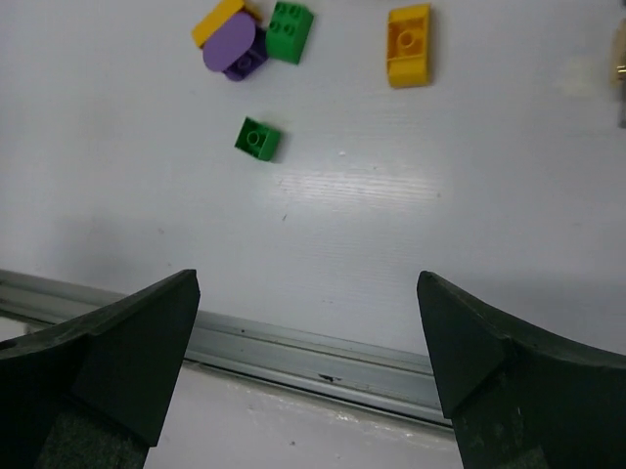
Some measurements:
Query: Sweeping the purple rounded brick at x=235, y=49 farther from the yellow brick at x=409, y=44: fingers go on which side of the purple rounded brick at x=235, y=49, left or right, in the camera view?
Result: Right
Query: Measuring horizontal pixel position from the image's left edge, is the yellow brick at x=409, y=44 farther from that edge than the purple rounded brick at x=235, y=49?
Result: Yes
